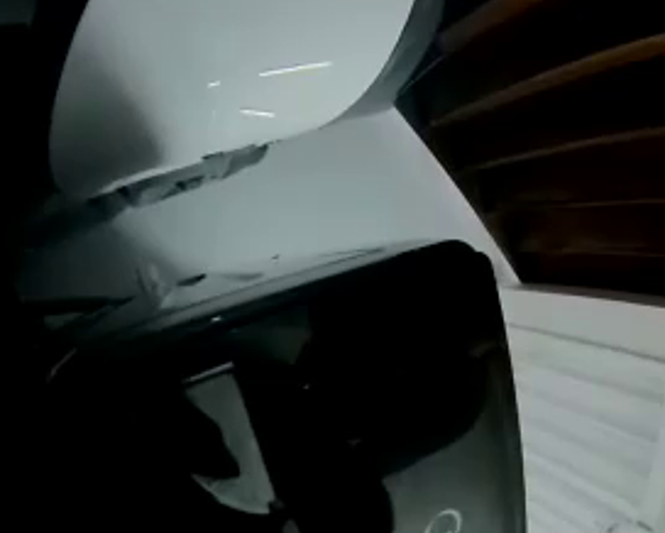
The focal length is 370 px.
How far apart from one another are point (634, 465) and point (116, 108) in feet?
8.600

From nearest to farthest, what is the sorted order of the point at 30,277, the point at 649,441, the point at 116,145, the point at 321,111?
the point at 116,145, the point at 321,111, the point at 30,277, the point at 649,441

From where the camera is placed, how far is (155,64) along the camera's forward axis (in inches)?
9.34

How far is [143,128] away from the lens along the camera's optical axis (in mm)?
271

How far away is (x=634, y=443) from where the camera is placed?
156.1 cm

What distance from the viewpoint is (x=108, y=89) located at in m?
0.227

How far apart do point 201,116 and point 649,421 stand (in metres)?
2.348

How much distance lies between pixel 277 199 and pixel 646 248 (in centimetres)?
153.5

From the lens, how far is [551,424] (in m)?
2.143

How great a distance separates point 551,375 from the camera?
2.108m

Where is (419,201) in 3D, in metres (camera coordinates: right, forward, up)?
(0.419, 1.820, 0.325)

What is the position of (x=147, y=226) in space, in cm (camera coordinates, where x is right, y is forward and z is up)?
(-68.8, 134.9, 17.4)

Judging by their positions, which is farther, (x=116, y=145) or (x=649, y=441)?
(x=649, y=441)

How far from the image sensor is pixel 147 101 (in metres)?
0.253

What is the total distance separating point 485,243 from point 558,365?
935 mm

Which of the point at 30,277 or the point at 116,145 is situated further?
the point at 30,277

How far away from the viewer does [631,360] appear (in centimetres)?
137.0

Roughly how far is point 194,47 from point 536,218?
1886 mm

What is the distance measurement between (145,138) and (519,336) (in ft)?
7.148

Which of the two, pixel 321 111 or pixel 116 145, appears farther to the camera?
pixel 321 111

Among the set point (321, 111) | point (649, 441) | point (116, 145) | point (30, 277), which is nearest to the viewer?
point (116, 145)

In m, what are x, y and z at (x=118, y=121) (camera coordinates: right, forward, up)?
(-0.150, 0.250, 0.110)

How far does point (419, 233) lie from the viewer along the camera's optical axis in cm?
184.4
